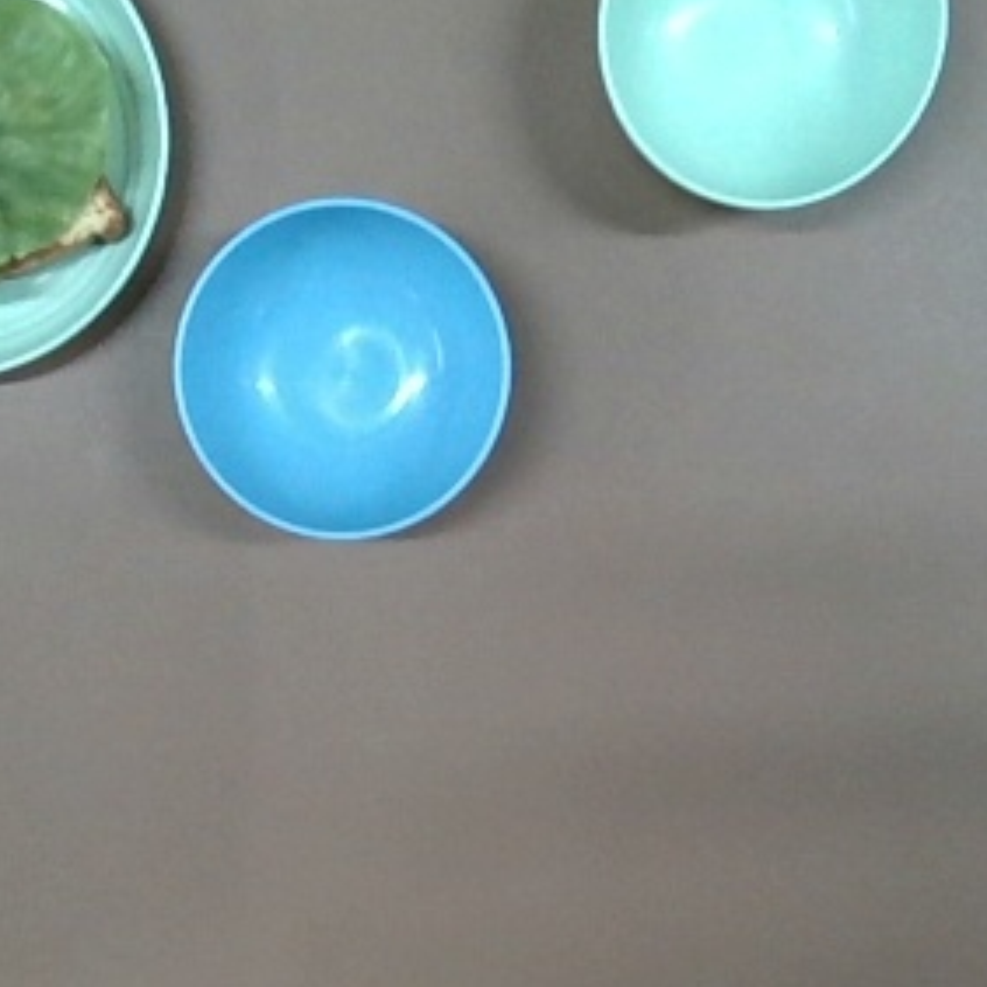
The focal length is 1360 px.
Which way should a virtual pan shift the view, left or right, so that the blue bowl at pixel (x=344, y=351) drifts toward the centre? left
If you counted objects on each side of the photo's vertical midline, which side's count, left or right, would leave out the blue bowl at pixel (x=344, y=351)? right
